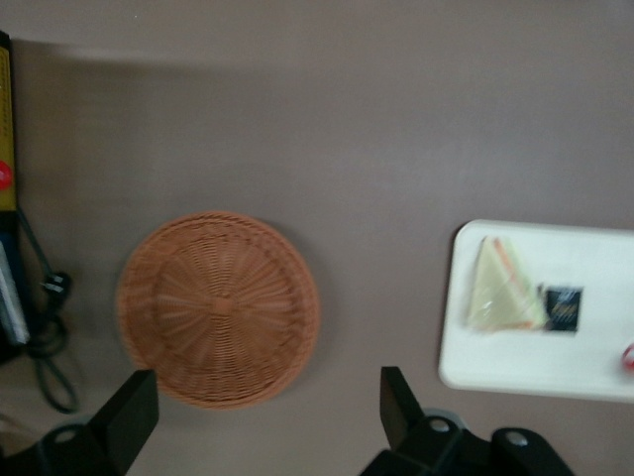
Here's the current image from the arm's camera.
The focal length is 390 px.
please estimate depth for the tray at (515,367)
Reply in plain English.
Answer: The distance from the camera to the tray at (515,367) is 61.4 centimeters.
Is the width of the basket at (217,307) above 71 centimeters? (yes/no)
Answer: no
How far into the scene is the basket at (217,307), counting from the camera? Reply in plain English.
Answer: The camera is separated from the basket at (217,307) by 59.6 centimeters.
